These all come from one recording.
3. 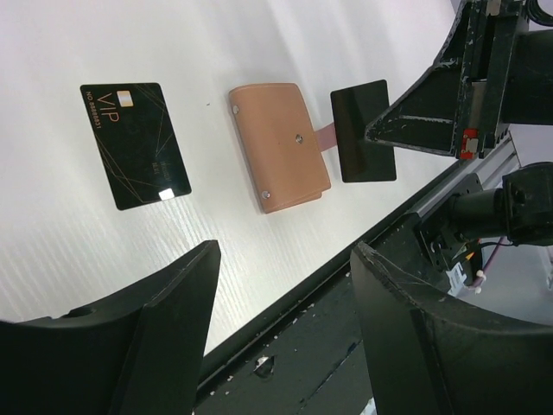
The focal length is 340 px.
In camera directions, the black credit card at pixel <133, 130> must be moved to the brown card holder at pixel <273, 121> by 9.5 cm right, 1.9 cm up and 5.3 cm forward.
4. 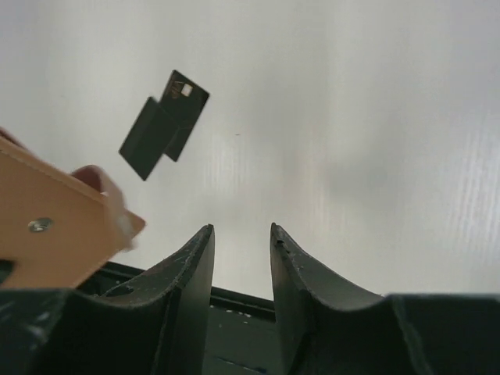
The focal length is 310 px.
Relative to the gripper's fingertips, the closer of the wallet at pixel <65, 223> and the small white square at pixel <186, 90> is the wallet.
